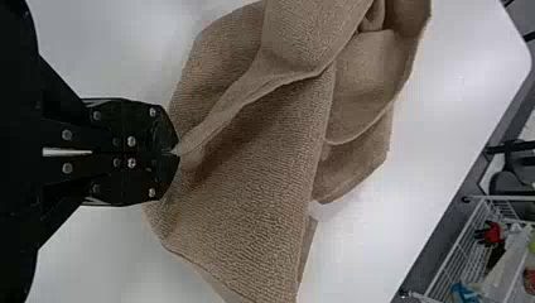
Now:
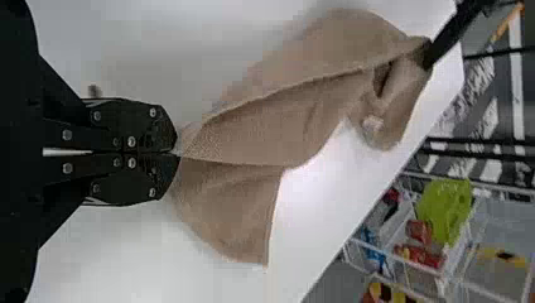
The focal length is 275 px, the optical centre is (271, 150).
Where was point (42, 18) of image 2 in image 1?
out of view
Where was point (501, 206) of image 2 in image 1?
out of view
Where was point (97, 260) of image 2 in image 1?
out of view
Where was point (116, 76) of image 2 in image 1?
out of view
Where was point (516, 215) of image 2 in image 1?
out of view
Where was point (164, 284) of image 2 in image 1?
out of view
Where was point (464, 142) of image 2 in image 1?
out of view
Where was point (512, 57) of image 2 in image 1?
out of view
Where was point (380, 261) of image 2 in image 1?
out of view
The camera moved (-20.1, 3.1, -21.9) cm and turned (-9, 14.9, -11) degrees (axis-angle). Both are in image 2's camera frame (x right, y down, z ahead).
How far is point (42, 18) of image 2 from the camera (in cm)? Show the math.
Match in image 1: out of view, so can't triangulate
Depth by eye ~ 21.9 cm
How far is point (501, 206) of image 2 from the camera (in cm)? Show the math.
Match in image 1: out of view, so can't triangulate
Depth by eye ~ 215.5 cm
